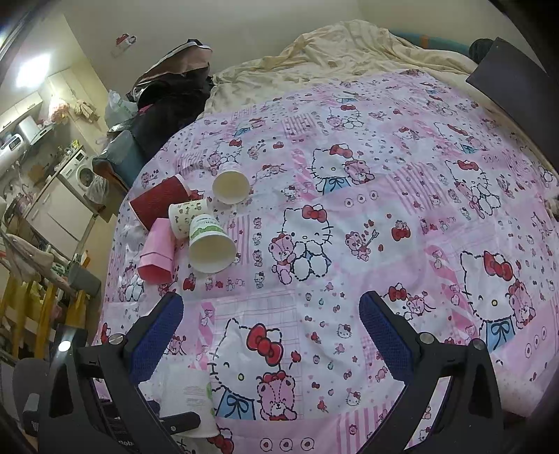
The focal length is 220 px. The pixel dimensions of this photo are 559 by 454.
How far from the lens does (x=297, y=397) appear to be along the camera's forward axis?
18.0cm

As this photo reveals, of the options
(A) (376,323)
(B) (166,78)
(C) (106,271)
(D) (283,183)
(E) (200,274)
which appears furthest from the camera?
(C) (106,271)

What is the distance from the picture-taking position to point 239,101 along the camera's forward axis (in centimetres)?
88.2

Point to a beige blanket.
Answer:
(349, 52)

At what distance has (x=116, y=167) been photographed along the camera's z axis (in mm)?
491

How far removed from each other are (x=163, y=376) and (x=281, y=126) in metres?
0.608

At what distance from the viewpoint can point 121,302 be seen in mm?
339

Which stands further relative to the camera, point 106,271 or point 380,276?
point 106,271

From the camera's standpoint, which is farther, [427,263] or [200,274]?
[200,274]

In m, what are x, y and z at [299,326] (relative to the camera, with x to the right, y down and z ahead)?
(0.035, 0.112, 0.238)

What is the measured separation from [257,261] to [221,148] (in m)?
0.386

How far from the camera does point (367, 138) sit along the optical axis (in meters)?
0.393

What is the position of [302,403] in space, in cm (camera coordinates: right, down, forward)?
(3.4, 18.1, 17.3)

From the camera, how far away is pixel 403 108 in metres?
0.423

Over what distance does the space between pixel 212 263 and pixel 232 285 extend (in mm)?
46

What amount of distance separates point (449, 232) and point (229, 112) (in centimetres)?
88.2

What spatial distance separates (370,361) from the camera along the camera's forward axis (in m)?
0.181

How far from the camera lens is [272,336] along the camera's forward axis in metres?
0.239
